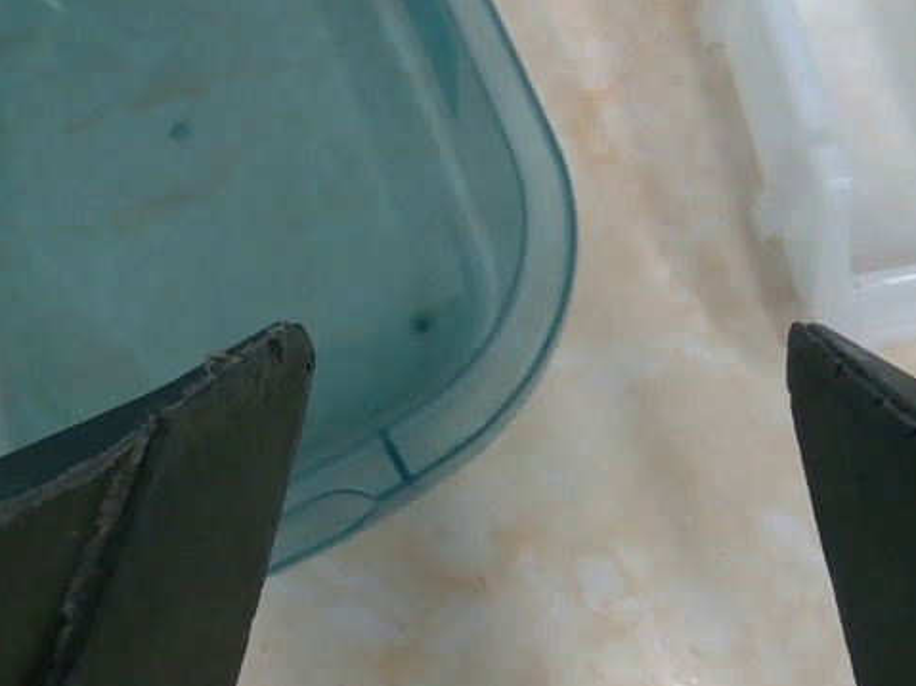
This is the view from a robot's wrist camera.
Right or left: which way would the translucent teal plastic tub at [134, 117] need to move to be horizontally centred in the frame?
right

Moving the gripper 9 centimetres ahead, are its fingertips carried past the translucent teal plastic tub at [134, 117]?
no

